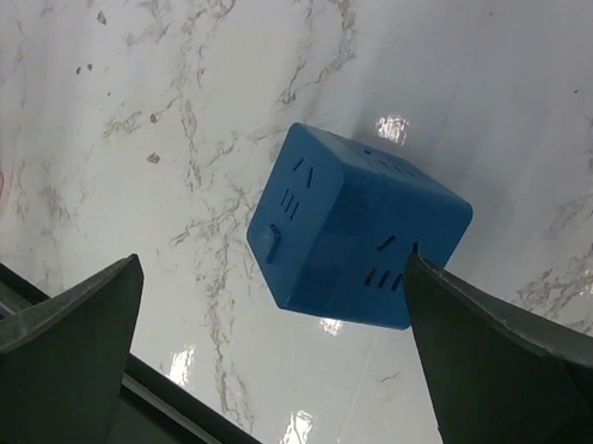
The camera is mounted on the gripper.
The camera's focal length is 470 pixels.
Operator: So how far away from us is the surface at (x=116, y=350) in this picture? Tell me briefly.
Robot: 12.5 cm, roughly.
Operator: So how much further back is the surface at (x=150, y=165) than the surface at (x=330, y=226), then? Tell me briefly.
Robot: Around 14.0 cm deeper.
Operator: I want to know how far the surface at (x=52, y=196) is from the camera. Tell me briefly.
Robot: Approximately 34.9 cm.
